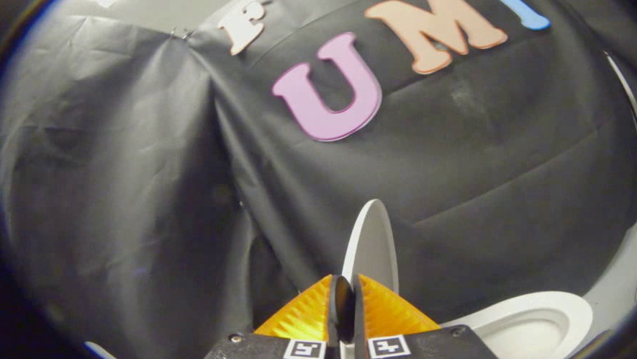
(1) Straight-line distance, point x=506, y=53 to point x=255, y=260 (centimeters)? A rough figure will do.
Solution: 92 centimeters
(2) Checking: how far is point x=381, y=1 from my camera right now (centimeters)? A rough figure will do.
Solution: 50 centimeters
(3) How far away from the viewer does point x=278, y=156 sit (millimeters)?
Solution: 706 millimeters
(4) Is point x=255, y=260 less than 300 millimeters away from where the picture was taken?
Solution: nope
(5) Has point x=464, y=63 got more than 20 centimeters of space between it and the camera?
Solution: yep
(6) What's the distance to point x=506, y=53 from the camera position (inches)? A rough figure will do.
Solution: 14 inches
